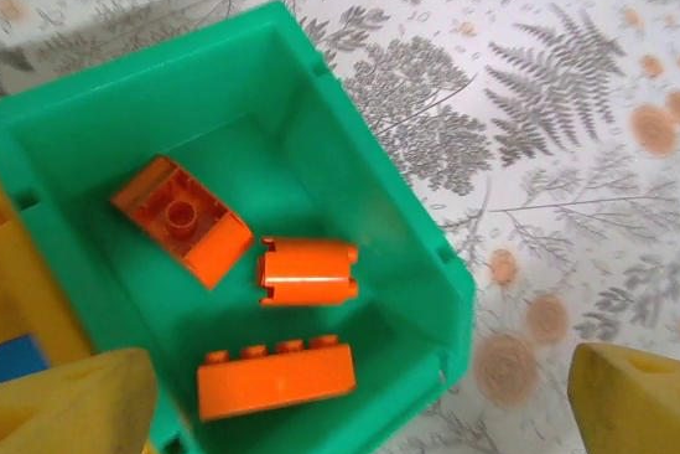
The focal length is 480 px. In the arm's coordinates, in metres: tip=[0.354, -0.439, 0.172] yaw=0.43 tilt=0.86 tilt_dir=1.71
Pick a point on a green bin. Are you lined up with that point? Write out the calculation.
Green bin: at (379, 204)
Going straight down, the gripper lands at: (273, 371)
Error right in the picture ≈ 0.035 m
Error up in the picture ≈ 0.064 m
Picture right, in the arm's axes = (cos(yaw), sin(yaw)) = (cos(0.43), sin(0.43)) = (0.909, 0.417)
Picture up, in the arm's axes = (-sin(yaw), cos(yaw)) = (-0.417, 0.909)
Move = error right · picture right + error up · picture up = 0.035 · (0.909, 0.417) + 0.064 · (-0.417, 0.909) = (0.005, 0.073) m
Target = tip + move = (0.354, -0.439) + (0.005, 0.073) = (0.359, -0.366) m
Distance to move = √(0.005² + 0.073²) = 0.073 m
Lined up (within 0.02 m)? 0.073 ≥ 0.02, so no
